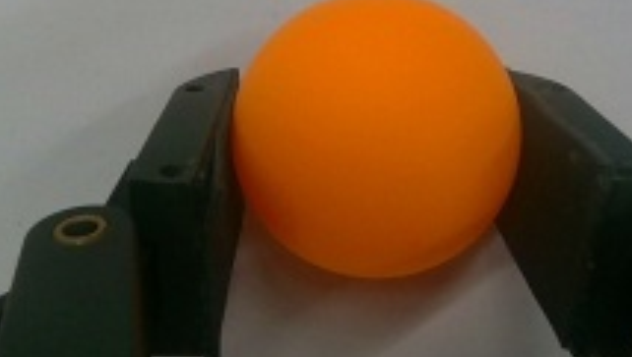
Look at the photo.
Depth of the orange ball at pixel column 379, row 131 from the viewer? 7.9 centimetres.
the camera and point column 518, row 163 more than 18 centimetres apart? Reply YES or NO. NO.
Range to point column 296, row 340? 10.3 centimetres.
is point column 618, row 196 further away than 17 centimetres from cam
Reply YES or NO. NO.
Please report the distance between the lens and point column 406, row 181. 7.9 centimetres.
